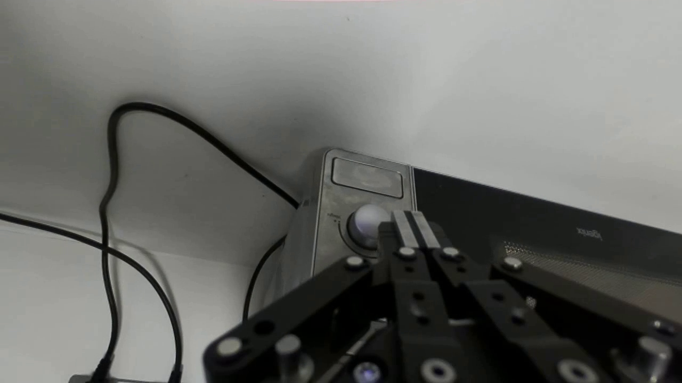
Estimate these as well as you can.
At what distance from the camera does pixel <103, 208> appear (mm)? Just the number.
421
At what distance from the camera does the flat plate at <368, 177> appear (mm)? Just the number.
291
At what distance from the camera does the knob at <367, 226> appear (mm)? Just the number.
251
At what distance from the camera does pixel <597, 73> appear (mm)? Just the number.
246
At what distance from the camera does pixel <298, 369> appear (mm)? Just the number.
89
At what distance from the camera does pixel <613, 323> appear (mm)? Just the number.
94
